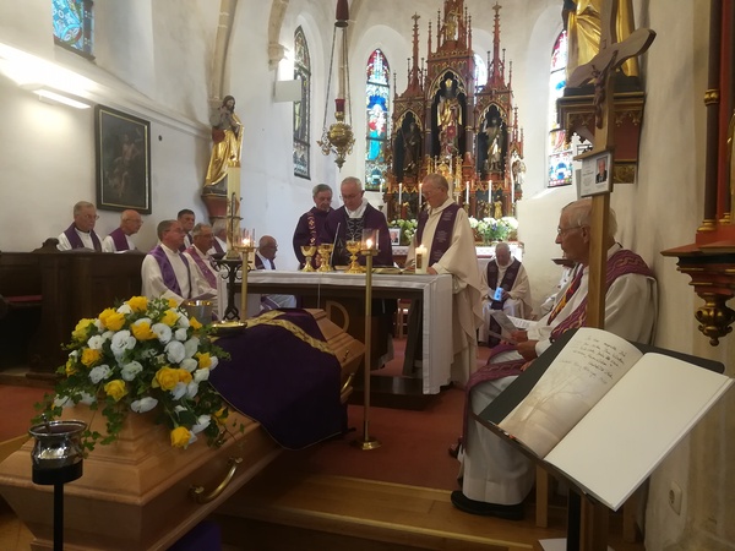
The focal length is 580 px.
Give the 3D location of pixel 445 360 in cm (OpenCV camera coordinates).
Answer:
(61, 67, 456)

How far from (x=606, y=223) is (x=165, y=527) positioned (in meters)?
1.74

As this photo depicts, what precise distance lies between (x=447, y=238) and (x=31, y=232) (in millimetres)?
4456

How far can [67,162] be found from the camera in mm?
6812

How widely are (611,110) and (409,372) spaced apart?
324cm

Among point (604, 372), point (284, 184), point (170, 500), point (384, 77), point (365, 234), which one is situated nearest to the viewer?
point (604, 372)

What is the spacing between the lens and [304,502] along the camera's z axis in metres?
2.71

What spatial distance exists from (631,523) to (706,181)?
61.8 inches

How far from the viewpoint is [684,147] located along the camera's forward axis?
7.16 feet

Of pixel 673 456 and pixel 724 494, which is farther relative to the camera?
pixel 673 456

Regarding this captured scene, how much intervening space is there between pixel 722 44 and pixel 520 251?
31.6ft

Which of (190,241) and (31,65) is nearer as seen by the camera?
(31,65)

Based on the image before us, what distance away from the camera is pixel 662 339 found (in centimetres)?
246

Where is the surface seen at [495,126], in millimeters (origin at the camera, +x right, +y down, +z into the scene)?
(2696, -3134, 12227)

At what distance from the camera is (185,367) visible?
1.82m

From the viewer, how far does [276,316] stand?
3145mm

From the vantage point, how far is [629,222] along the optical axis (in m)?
3.63

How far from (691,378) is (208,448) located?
147 cm

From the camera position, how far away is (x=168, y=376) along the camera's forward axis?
68.2 inches

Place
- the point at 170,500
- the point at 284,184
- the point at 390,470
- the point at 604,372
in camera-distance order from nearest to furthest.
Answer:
the point at 604,372, the point at 170,500, the point at 390,470, the point at 284,184

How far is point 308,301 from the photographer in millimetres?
5309

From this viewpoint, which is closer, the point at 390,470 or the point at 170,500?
the point at 170,500

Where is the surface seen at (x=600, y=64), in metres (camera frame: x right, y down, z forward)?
(0.83, -0.75, 2.07)
